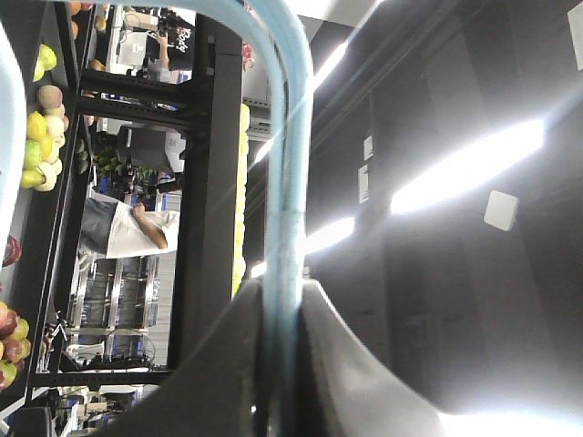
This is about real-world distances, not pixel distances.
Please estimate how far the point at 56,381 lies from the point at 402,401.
Around 162.8 cm.
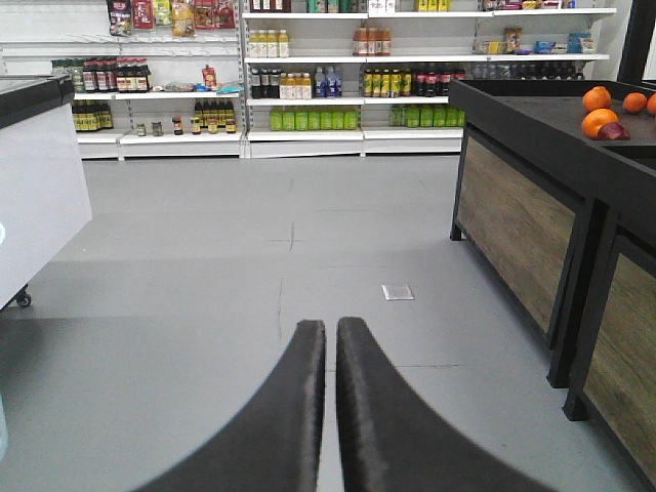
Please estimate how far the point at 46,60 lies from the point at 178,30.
Around 107.1 cm.
